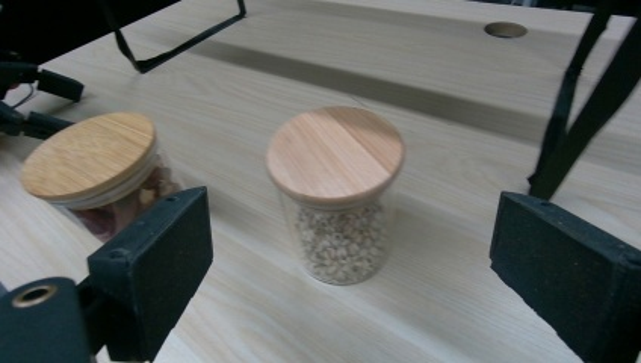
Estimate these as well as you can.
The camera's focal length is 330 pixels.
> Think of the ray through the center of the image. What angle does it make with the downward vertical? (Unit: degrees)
43
